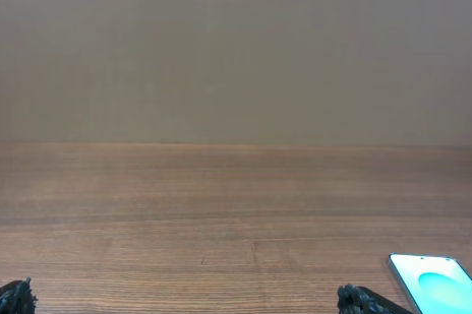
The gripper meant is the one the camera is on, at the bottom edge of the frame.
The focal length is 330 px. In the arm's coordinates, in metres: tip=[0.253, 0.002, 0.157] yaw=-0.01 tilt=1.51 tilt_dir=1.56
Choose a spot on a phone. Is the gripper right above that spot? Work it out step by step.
Phone: at (448, 299)
Going straight down, the gripper lands: below the picture
Offset right in the picture ~ 0.241 m
Offset up in the picture ~ 0.147 m
Picture right, in the arm's axes = (cos(yaw), sin(yaw)) = (cos(-0.01), sin(-0.01)) = (1.000, -0.010)
Picture up, in the arm's axes = (-sin(yaw), cos(yaw)) = (0.010, 1.000)
Move = offset right * picture right + offset up * picture up = 0.241 * (1.000, -0.010) + 0.147 * (0.010, 1.000) = (0.242, 0.145) m
New position = tip + move = (0.253, 0.002) + (0.242, 0.145) = (0.495, 0.147) m
Distance to move = sqrt(0.242**2 + 0.145**2) = 0.282 m
Lined up (within 0.02 m)? 0.282 >= 0.02, so no
